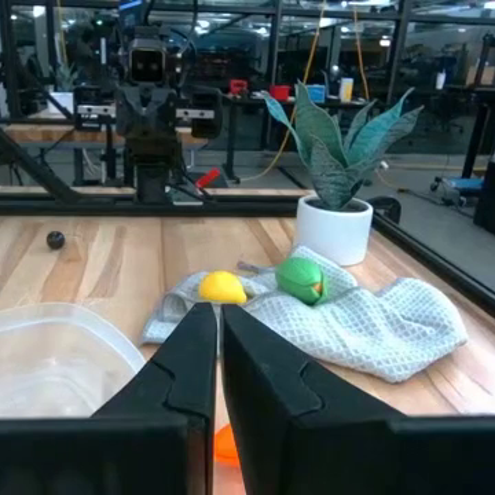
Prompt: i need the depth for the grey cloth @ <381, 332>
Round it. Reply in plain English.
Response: About 41 cm.

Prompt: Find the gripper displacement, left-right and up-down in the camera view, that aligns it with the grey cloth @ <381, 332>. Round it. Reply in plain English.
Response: Adjust 17 cm right and 16 cm down.

